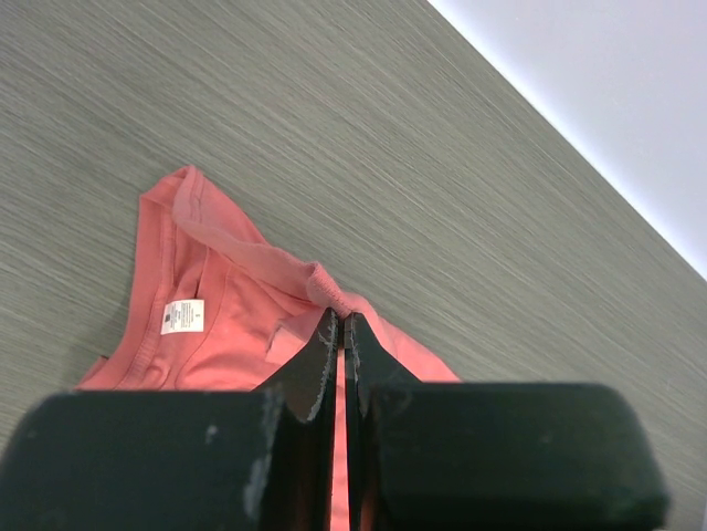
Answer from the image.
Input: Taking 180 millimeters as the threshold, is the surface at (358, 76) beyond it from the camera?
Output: yep
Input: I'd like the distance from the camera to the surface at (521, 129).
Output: 54 centimeters
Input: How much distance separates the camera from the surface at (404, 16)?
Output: 47 centimeters
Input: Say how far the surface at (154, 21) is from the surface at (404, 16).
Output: 26 centimeters
